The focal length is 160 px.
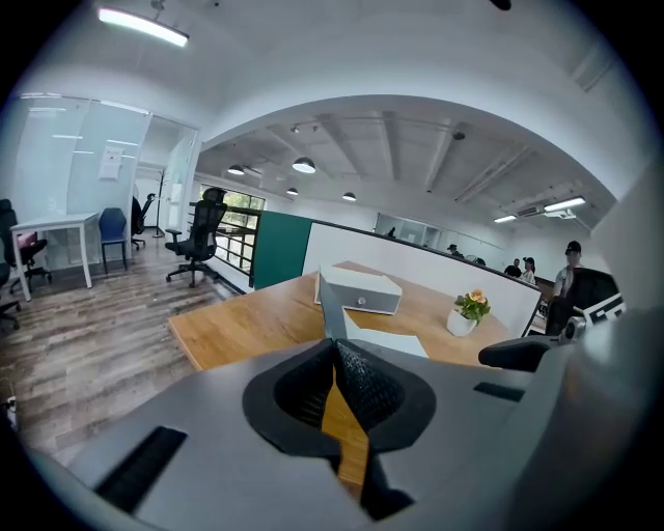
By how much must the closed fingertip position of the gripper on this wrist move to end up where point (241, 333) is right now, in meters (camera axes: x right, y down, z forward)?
(-0.170, 0.068, 0.133)

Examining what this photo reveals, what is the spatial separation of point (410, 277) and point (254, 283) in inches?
59.63

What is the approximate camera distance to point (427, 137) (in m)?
2.61

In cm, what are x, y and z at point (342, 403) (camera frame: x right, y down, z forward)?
(1.3, 17.9, 16.3)

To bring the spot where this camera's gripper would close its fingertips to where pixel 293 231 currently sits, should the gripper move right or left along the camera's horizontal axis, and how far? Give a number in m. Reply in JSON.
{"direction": "left", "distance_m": 0.339}

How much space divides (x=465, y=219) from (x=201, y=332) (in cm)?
633.8

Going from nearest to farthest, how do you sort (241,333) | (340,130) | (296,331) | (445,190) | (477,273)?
1. (241,333)
2. (296,331)
3. (477,273)
4. (340,130)
5. (445,190)

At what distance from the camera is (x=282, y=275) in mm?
1394

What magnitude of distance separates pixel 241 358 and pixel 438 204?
608.7 centimetres

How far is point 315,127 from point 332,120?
0.41 m

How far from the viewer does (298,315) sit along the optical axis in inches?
13.60

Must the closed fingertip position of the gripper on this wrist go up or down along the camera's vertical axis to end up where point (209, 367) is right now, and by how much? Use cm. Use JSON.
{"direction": "down", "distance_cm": 8.8}

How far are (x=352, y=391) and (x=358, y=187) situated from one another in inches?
248.06

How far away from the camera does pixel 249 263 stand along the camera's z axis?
175.5cm

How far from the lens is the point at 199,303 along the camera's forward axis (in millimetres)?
1325

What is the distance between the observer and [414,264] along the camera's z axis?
94.5cm

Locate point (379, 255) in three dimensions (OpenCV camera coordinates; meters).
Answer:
(0.314, -0.065, 1.030)

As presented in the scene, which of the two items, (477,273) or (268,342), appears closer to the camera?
(268,342)

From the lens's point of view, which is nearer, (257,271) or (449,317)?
(449,317)

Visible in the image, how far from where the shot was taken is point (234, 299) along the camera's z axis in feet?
1.10

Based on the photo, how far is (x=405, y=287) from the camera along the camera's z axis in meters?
0.79

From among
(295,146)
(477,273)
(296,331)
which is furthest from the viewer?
(295,146)

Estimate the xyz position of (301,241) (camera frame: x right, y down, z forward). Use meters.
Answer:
(-0.254, -0.198, 1.259)

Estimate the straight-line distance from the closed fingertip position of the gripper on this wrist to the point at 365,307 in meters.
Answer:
0.34

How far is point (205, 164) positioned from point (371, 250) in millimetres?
5499

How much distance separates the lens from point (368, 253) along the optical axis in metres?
1.06

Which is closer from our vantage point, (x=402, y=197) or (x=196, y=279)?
(x=196, y=279)
